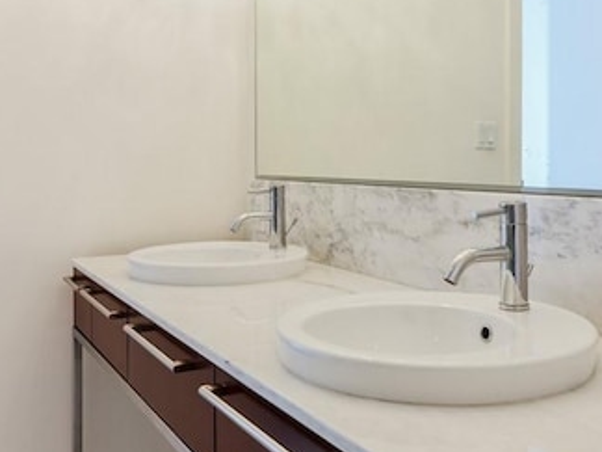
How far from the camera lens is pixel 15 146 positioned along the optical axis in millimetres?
1917

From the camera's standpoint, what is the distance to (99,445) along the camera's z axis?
2116mm

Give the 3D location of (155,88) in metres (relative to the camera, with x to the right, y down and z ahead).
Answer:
(-0.45, -0.43, 2.09)

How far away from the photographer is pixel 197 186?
2189 mm

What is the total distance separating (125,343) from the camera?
4.94 ft

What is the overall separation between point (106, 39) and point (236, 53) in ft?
1.39

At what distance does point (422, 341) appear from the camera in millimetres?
1182

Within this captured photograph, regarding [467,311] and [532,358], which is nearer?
[532,358]

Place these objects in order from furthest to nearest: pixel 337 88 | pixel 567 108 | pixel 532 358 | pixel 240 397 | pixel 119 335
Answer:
pixel 337 88 → pixel 119 335 → pixel 567 108 → pixel 240 397 → pixel 532 358

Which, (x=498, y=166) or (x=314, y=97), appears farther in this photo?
(x=314, y=97)

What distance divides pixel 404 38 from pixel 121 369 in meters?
1.03

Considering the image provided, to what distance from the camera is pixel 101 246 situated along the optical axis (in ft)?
6.75

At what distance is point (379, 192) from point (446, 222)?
0.25 meters

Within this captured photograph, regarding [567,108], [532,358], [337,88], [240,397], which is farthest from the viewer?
[337,88]

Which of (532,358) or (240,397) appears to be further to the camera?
(240,397)

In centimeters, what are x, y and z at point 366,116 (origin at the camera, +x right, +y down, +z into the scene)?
(18, -30, 183)

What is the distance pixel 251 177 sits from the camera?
2277mm

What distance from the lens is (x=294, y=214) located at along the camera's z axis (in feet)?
6.59

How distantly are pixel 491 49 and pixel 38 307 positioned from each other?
143cm

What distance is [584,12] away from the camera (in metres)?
1.14

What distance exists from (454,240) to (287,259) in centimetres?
44

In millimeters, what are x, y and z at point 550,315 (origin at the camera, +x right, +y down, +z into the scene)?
(378, 133, 1027)

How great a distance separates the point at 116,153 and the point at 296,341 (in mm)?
1338
